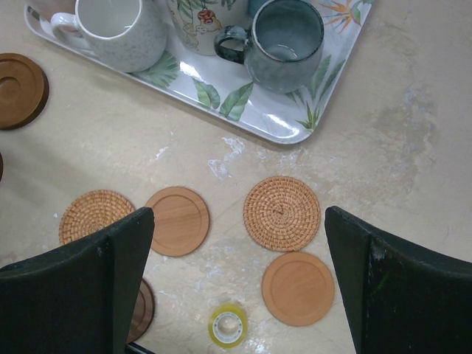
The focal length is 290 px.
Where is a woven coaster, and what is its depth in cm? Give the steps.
Position in the image: (282, 214)
Edges: (243, 213), (320, 213)
Span in pixels = 320 − 243 = 77 px
Actual span ≈ 10.0 cm
Distance from the camera = focal length × actual span ÷ span in pixels = 290 × 10.0 ÷ 77 = 37.7 cm
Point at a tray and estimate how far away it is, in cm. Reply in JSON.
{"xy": [215, 85], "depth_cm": 40.0}
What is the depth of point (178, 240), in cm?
37.3
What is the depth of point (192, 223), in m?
0.375
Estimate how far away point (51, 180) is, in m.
0.391
